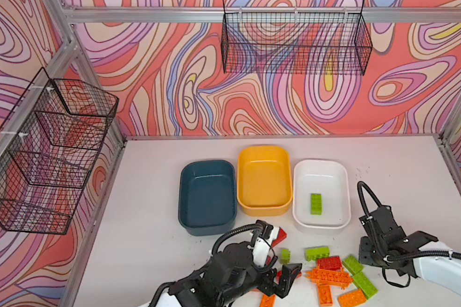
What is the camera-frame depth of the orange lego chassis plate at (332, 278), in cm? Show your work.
Edge pixels: (309, 278), (354, 278)
Real span ≈ 11.4 cm
Span in the image = 354 − 309 = 45 px
Focal length ≈ 340 px
Distance = focal length × real span / span in the image = 340 × 11.4 / 45 = 86.1 cm
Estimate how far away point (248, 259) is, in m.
0.608
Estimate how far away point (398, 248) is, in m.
0.642
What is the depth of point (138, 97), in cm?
115.1
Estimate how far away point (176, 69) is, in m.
1.082
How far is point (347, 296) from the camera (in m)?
0.861
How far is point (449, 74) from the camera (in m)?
1.106
